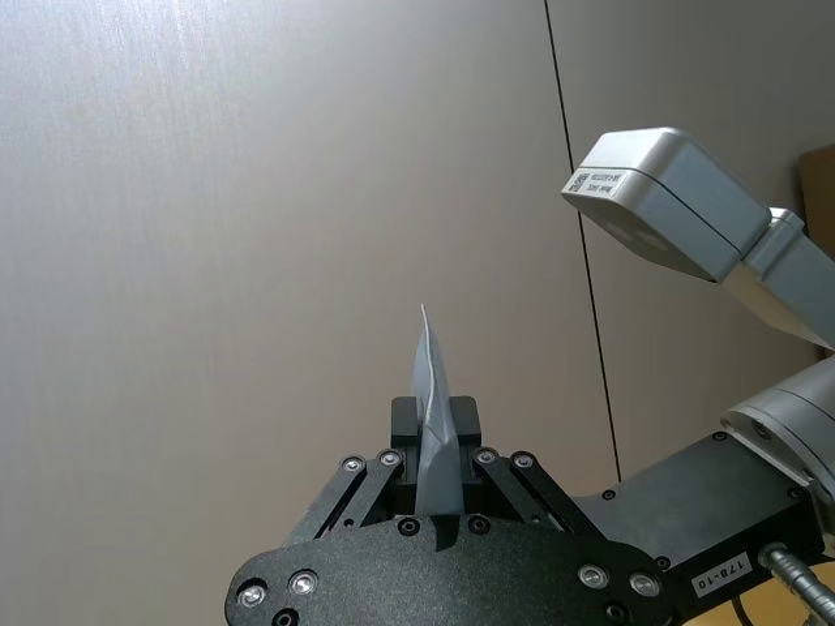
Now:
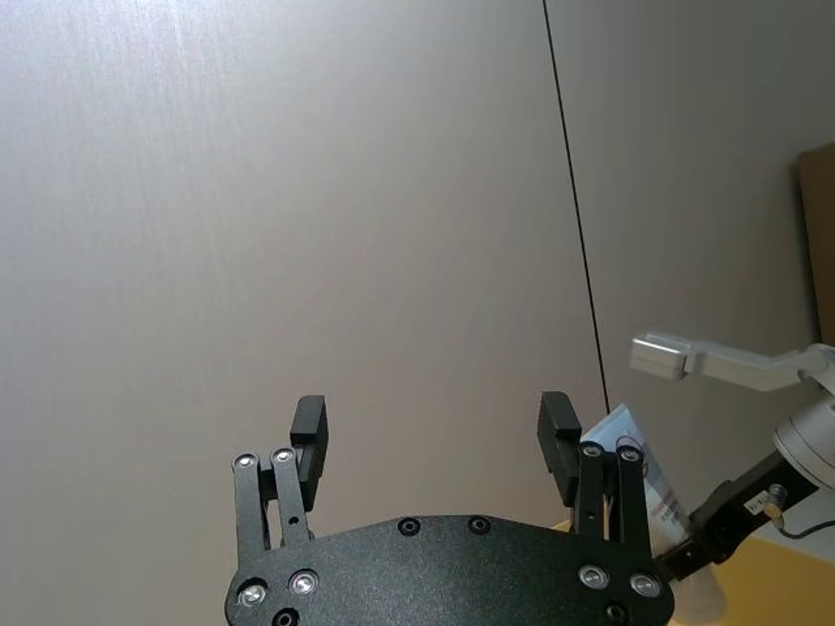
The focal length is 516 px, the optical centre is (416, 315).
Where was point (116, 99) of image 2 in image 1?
[119, 100]
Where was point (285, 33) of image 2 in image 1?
[287, 33]
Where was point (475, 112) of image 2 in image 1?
[477, 113]
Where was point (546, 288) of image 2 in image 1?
[546, 289]
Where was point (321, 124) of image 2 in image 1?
[323, 125]
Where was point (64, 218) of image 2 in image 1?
[67, 218]
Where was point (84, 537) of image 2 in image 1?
[86, 536]
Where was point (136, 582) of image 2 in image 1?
[137, 580]
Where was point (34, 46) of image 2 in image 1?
[37, 46]
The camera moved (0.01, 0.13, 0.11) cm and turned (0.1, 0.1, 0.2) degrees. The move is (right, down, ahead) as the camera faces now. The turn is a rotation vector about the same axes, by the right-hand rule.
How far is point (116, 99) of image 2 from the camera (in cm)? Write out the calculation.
Same point in image 1: (119, 100)
Lens distortion: small
Corrected for the turn = (119, 100) rotated by (-0.1, -0.1, -0.2) degrees = (117, 102)
Disparity in y = 102 - 99 = 3 px, too small to triangulate
Depth: about 39.5 cm
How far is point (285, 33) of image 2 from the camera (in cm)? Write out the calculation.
Same point in image 1: (287, 33)
Lens distortion: small
Corrected for the turn = (287, 33) rotated by (-0.1, -0.1, -0.2) degrees = (285, 34)
Disparity in y = 34 - 33 = 1 px, too small to triangulate
Depth: about 45.9 cm
